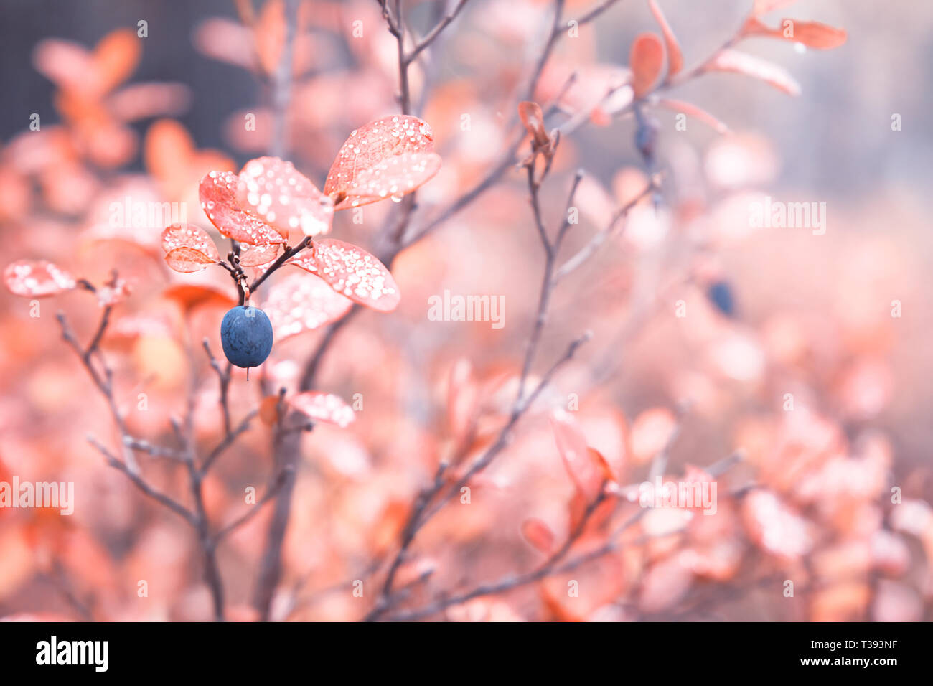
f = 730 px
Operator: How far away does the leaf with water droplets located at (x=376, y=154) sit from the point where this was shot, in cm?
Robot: It's 11.9cm away.
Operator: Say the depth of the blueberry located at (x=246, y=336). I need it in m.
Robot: Estimated at 0.122m.
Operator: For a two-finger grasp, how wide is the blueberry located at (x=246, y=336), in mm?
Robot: Just about 9mm.
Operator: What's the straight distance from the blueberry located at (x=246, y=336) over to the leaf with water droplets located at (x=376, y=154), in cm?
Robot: Straight line: 3.7cm.
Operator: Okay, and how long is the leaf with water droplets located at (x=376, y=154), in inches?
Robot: Looks like 0.8in.
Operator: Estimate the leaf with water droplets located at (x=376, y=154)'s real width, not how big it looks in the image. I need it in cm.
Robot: It's about 1.3cm across.
